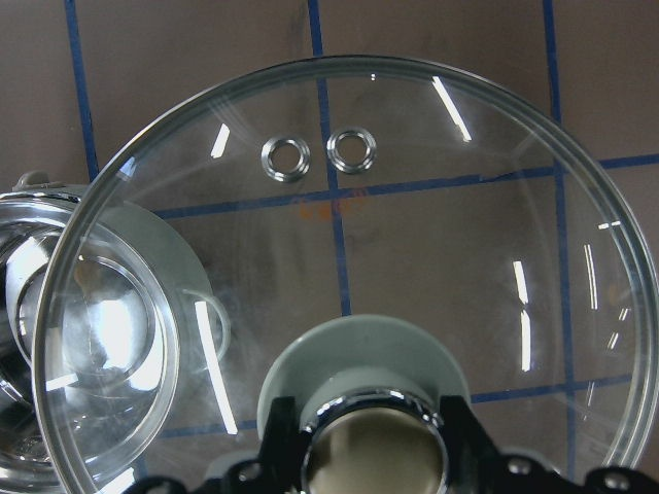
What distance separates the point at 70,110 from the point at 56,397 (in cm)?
37.6

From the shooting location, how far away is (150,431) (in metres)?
0.310

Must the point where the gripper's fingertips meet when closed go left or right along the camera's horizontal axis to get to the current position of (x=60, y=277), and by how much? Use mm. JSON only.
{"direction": "left", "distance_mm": 121}

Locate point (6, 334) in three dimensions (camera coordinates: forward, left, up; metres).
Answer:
(0.454, 0.315, -0.087)

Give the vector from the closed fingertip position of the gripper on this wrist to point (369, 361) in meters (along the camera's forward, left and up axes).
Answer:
(0.002, -0.001, 0.020)

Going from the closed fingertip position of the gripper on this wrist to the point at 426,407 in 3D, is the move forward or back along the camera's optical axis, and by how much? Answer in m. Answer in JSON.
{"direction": "back", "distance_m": 0.020}

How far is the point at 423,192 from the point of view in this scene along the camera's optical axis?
46.8cm

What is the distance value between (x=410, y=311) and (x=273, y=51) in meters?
0.299

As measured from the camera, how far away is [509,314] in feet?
1.572

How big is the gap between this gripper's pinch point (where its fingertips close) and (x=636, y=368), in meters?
0.124

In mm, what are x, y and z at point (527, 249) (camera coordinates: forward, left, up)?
(465, -188, -6)

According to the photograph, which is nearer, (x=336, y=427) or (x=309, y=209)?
(x=336, y=427)

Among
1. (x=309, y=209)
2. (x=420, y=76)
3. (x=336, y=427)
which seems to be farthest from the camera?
(x=309, y=209)

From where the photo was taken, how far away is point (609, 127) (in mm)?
494

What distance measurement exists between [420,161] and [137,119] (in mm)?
288

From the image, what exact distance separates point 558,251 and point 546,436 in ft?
0.628

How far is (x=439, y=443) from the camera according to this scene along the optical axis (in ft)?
0.441

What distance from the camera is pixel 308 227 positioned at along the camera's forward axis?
433 millimetres

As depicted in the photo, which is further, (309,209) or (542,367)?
(542,367)

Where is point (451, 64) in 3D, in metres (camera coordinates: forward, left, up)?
(0.484, -0.118, 0.183)

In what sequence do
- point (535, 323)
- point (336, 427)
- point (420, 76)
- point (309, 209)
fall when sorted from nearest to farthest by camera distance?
point (336, 427) → point (420, 76) → point (309, 209) → point (535, 323)

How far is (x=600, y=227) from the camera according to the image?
0.653 feet

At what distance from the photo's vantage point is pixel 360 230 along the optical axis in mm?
475

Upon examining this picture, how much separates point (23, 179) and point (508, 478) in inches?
16.55

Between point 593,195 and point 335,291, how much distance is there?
285 mm

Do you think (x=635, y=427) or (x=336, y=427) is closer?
(x=336, y=427)

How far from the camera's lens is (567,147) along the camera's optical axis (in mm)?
185
